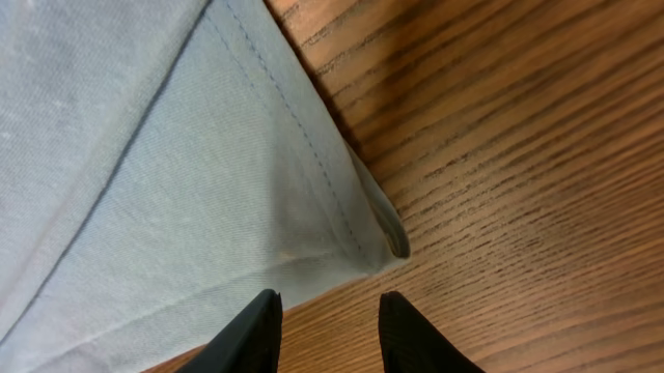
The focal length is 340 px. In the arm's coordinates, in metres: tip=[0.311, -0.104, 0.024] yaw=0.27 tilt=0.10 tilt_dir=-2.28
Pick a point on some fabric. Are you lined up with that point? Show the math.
Fabric: pixel (185, 201)
Where the gripper would land: (336, 243)
Gap right in the picture ≈ -0.056 m
Gap up in the picture ≈ 0.011 m
Picture right, in the arm's axes = (cos(yaw), sin(yaw)) = (cos(0.27), sin(0.27)) = (0.964, 0.267)
Picture up, in the arm's axes = (-sin(yaw), cos(yaw)) = (-0.267, 0.964)
Move = gap right × picture right + gap up × picture up = -0.056 × (0.964, 0.267) + 0.011 × (-0.267, 0.964) = (-0.057, -0.004) m
Target = tip + move = (0.311, -0.104) + (-0.057, -0.004) = (0.254, -0.108) m
Distance to move = √((-0.057)² + (-0.004)²) = 0.057 m
Lined up (within 0.02 m)? 0.057 ≥ 0.02, so no
